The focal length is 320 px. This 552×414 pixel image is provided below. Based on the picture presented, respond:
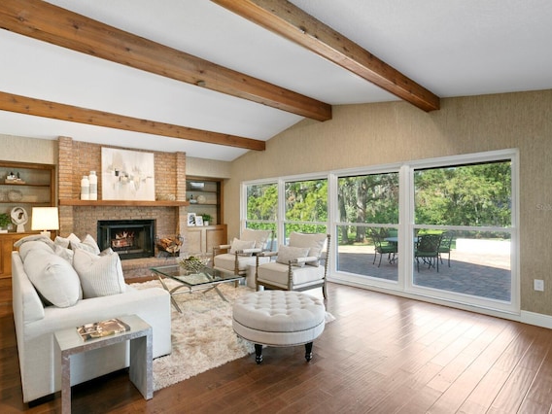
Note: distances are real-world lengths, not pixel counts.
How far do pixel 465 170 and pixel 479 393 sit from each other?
2.89m

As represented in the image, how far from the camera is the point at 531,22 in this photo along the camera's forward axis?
2.27m

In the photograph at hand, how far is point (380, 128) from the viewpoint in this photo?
5.02 metres

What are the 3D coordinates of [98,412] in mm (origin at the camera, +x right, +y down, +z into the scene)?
(-1132, 1308, 1991)

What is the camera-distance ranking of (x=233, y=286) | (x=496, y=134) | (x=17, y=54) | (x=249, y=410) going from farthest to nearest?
(x=233, y=286) → (x=496, y=134) → (x=17, y=54) → (x=249, y=410)

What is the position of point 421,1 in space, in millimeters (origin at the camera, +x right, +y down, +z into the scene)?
(958, -1362, 2165)

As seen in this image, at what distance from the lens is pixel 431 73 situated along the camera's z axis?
11.4ft

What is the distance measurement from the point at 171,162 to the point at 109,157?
128 centimetres

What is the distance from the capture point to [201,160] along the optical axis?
7573mm

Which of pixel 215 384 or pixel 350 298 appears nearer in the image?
pixel 215 384

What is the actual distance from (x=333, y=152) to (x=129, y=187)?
4.04m

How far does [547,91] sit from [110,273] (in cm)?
474

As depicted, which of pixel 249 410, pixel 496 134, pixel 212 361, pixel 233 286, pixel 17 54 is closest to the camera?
pixel 249 410

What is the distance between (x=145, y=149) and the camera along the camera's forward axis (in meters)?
6.55

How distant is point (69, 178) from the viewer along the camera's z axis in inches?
218

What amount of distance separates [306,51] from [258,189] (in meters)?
4.38

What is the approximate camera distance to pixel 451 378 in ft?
8.20

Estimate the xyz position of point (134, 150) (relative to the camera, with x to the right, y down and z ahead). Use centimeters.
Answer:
(-290, -117, 643)

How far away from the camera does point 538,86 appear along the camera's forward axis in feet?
11.6

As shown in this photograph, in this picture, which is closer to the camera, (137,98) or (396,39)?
(396,39)

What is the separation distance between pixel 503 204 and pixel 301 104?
2975 millimetres

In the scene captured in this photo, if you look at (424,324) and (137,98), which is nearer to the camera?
(424,324)

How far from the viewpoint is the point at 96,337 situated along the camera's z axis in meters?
1.96
